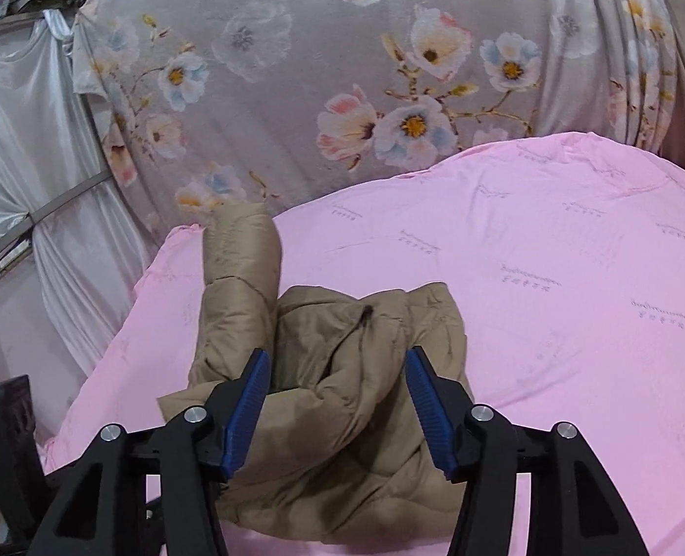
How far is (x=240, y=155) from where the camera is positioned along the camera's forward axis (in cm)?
77.4

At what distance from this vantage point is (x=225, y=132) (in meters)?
0.721

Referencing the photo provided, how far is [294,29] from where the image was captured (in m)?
0.519

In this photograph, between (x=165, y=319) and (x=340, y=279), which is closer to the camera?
(x=340, y=279)

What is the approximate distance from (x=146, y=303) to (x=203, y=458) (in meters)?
0.844

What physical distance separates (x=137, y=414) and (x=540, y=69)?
114.2cm

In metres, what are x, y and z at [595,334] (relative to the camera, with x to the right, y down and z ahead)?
(0.283, 0.062, 0.247)

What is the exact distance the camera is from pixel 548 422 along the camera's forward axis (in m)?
0.209

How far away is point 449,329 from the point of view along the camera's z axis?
288 mm

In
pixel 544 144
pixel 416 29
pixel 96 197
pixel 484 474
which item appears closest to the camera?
pixel 484 474

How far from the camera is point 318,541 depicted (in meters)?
0.185

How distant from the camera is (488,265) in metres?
0.419

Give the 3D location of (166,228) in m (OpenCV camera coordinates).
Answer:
(-0.634, -0.179, 0.956)

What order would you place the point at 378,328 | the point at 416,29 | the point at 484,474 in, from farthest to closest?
the point at 416,29, the point at 378,328, the point at 484,474

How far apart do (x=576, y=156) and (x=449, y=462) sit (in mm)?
815

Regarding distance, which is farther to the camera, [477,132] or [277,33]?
[477,132]

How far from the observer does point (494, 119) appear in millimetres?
631

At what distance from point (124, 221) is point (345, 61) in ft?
2.629

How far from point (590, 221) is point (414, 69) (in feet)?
1.643

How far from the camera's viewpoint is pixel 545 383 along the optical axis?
241 mm

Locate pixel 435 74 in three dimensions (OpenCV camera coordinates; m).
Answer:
(0.221, -0.481, 0.576)

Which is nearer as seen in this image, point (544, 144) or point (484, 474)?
point (484, 474)

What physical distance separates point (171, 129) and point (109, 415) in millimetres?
769
